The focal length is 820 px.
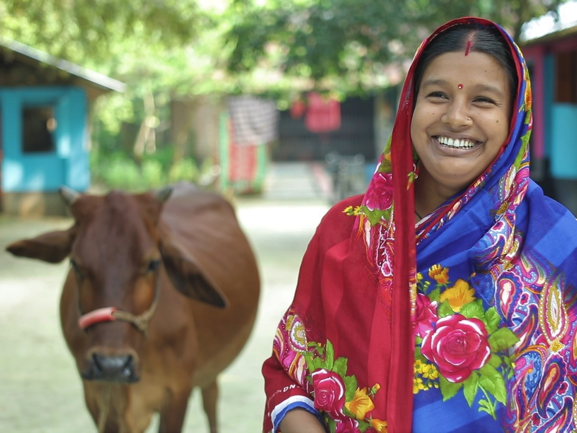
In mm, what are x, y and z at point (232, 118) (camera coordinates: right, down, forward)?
(-1225, -2141, 17792)

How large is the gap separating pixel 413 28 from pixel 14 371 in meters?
5.64

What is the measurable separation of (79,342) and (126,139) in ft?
73.6

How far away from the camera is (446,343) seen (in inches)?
62.9

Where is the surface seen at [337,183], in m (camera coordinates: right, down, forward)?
(0.91, -0.61, 14.92)

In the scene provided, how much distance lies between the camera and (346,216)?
185cm

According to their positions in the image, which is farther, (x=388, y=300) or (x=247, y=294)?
(x=247, y=294)

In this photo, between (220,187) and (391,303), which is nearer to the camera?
(391,303)

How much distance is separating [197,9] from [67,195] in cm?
901

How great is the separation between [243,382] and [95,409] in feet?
7.80

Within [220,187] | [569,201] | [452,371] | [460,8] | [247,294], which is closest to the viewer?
[452,371]

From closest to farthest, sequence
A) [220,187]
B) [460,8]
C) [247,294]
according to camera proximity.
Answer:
[247,294] → [460,8] → [220,187]

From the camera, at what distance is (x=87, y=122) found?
1534 centimetres

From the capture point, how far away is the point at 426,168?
5.69 feet

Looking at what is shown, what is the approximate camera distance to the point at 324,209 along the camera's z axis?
15.5 meters

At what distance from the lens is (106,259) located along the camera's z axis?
2.94 metres

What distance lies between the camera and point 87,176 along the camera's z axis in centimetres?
1526

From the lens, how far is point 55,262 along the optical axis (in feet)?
11.4

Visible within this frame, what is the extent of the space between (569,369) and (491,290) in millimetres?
218

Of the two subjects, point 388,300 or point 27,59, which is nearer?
point 388,300

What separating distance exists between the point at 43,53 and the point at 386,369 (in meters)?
15.1

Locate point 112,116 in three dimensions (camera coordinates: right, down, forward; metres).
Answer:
(-5.22, -2.96, 24.29)

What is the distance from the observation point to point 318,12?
9222 millimetres
